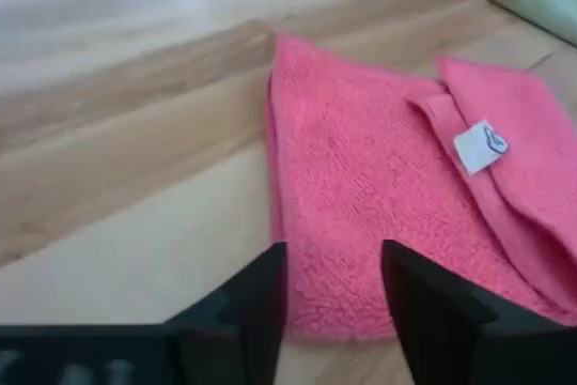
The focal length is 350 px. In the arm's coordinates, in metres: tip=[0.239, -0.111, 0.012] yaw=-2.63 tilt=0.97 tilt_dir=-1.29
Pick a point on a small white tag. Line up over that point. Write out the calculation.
Small white tag: pixel (481, 147)
Spot straight below the gripper: (311, 278)
Gap right in the picture ~ 0.091 m
Gap up in the picture ~ 0.077 m
Picture right, in the arm's axes = (cos(yaw), sin(yaw)) = (cos(-2.63), sin(-2.63)) = (-0.872, -0.490)
Picture up, in the arm's axes = (-sin(yaw), cos(yaw)) = (0.490, -0.872)
Move = gap right * picture right + gap up * picture up = 0.091 * (-0.872, -0.490) + 0.077 * (0.490, -0.872) = (-0.042, -0.112) m
Target = tip + move = (0.239, -0.111) + (-0.042, -0.112) = (0.197, -0.223) m
Distance to move = sqrt((-0.042)**2 + (-0.112)**2) = 0.120 m
Lined up already (within 0.02 m)? 0.120 >= 0.02, so no
